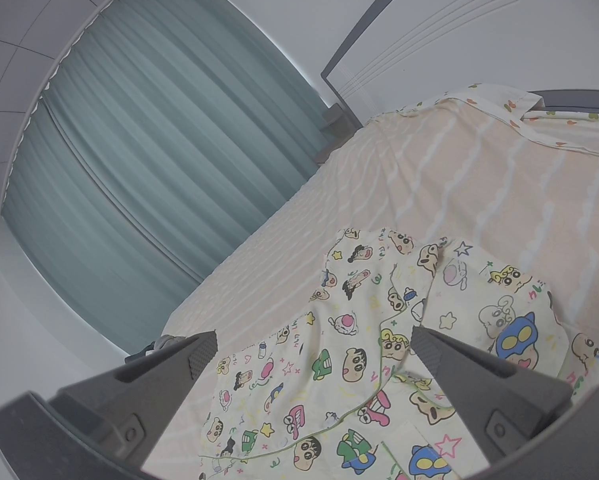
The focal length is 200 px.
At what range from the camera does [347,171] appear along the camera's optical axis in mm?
662

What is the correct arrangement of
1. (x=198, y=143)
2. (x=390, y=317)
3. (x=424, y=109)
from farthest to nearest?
(x=198, y=143) → (x=424, y=109) → (x=390, y=317)

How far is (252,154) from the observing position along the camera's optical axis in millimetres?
1431

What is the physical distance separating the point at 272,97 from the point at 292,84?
0.19 metres

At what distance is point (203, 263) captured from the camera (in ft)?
5.43

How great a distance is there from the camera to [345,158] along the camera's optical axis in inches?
27.26

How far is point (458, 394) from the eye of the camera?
52mm

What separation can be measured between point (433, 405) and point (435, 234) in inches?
9.36

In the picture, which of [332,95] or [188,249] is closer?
[332,95]

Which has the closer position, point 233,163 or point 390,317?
point 390,317

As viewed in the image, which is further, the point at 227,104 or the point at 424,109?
the point at 227,104

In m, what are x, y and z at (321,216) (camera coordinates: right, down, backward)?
(0.075, -0.078, -0.687)

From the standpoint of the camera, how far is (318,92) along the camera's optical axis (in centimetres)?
129.6

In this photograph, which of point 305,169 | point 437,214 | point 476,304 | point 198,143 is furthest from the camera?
point 305,169

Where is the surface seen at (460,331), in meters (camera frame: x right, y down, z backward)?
(0.176, 0.103, -0.179)

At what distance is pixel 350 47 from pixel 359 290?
98.8 cm

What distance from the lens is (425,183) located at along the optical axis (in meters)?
0.33

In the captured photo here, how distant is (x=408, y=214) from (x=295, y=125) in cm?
140.5

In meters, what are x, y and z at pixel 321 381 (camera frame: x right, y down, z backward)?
(0.030, 0.200, -0.259)

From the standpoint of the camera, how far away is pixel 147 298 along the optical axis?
1.68 m

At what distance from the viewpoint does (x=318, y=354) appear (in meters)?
0.30

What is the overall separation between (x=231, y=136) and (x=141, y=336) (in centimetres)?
226.4

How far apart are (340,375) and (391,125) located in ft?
2.15
